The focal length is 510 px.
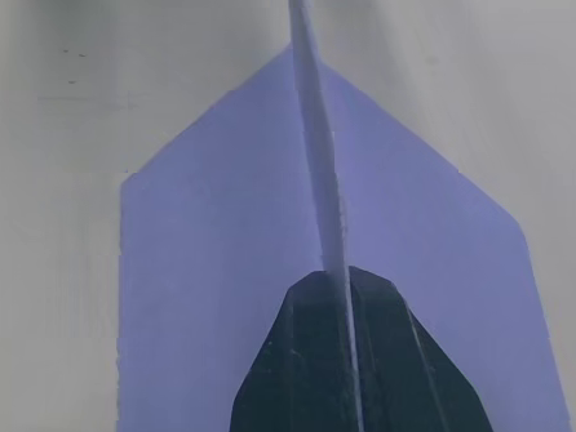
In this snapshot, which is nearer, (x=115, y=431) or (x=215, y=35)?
(x=115, y=431)

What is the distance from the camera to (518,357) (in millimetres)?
106

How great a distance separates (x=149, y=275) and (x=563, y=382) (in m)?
0.09

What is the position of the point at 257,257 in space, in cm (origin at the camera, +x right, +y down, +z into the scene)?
(-0.7, 0.9, 11.0)

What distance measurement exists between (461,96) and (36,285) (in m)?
0.12

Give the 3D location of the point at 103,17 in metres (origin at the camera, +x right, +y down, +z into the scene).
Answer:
(-0.053, -0.057, 0.146)

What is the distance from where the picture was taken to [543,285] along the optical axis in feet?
0.39

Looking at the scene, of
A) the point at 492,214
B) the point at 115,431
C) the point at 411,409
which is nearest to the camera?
the point at 411,409

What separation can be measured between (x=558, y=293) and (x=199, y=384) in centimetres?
8.6

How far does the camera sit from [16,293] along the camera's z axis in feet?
0.35

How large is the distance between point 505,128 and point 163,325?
0.11m

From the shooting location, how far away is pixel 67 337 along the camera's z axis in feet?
0.34

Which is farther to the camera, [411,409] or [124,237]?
[124,237]

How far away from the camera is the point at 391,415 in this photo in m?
0.06

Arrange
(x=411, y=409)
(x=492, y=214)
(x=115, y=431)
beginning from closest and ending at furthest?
(x=411, y=409), (x=115, y=431), (x=492, y=214)

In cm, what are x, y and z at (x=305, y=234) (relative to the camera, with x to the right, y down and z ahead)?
(0.4, 0.4, 11.2)

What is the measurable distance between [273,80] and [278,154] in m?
0.03

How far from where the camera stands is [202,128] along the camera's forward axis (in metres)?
0.13

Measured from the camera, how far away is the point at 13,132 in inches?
4.92

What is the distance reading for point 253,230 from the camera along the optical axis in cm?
11.2

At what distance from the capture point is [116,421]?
0.10m

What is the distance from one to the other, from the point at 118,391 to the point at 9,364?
0.02m

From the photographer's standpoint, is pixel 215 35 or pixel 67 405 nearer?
pixel 67 405
